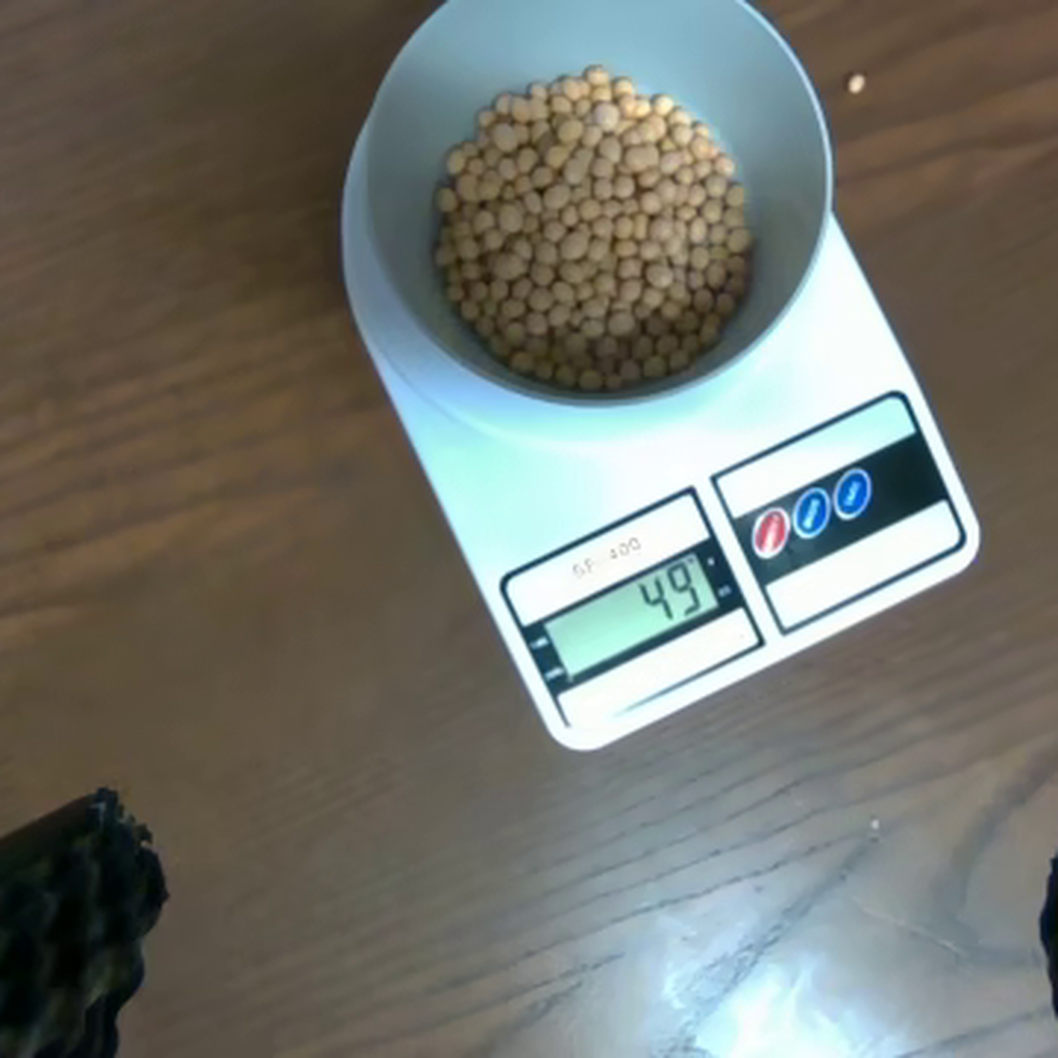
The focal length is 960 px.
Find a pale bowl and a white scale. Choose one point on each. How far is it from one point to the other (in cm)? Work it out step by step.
Pale bowl: pixel (589, 204), depth ≈ 26.7 cm
White scale: pixel (674, 601), depth ≈ 29.9 cm
Gap in the image plane ≈ 11.6 cm
Depth gap = 29.9 - 26.7 = 3.2 cm
Distance = √(gap in the image plane² + depth gap²) = √(11.6² + 3.2²) = 12.0 cm
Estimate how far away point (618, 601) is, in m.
0.30
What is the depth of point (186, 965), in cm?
30.6
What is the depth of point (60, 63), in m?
0.33
